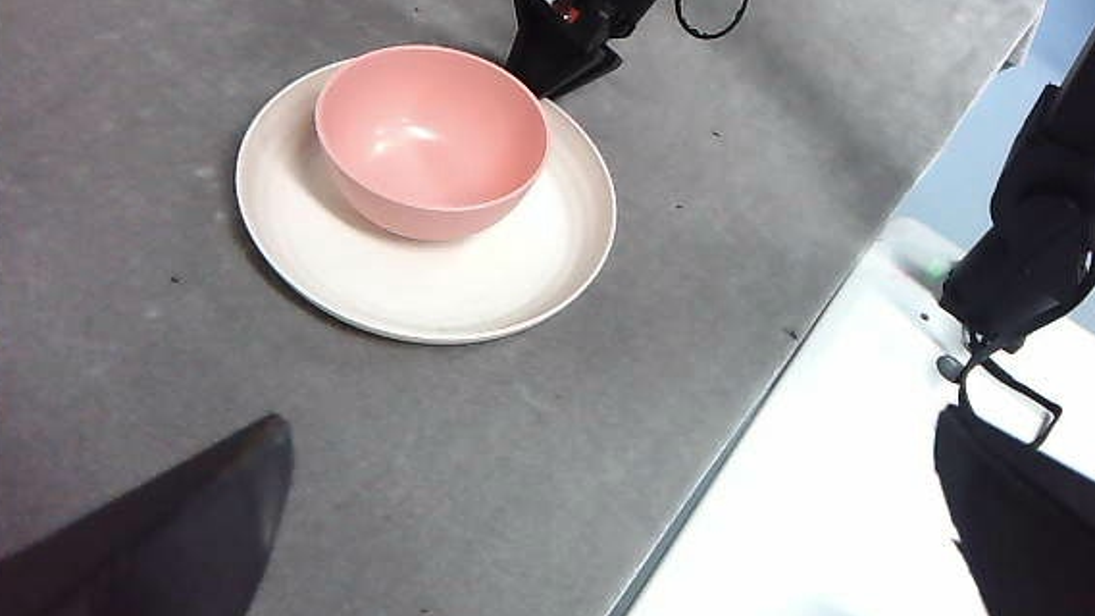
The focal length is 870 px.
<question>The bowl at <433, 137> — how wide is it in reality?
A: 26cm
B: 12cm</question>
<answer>B</answer>
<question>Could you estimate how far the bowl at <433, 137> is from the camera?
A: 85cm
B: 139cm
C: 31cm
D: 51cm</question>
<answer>D</answer>
